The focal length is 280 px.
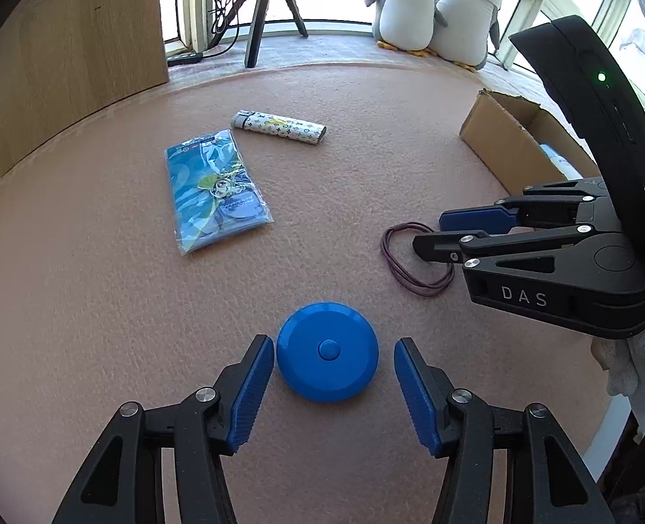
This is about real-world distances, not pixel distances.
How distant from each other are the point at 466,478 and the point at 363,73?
1.320 feet

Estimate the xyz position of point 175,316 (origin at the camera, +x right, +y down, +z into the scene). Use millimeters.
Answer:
(-82, 30, 136)

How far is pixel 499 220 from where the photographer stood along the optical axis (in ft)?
0.466

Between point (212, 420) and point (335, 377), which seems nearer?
point (212, 420)

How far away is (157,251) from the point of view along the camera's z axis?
15.3 centimetres

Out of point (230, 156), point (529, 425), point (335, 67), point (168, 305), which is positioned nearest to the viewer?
point (529, 425)

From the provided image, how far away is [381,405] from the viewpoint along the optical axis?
126mm

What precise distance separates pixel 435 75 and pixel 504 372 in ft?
1.472

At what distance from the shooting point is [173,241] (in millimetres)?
157

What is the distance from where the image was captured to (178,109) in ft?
0.751

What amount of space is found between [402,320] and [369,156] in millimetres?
137

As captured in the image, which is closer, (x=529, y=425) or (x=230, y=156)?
(x=529, y=425)

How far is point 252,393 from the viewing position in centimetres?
8.7

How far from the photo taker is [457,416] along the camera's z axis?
66mm

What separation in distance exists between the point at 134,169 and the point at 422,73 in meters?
0.427

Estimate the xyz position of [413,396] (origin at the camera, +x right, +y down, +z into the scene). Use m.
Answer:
(0.032, 0.048, 0.086)

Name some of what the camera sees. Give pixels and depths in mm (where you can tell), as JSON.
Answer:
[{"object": "tripod", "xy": [261, 7]}, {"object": "pink felt mat", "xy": [332, 165], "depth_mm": 203}, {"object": "round blue disc", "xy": [328, 350], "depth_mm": 122}, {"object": "wooden panel", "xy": [65, 53]}]

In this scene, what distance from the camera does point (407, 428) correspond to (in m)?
0.120
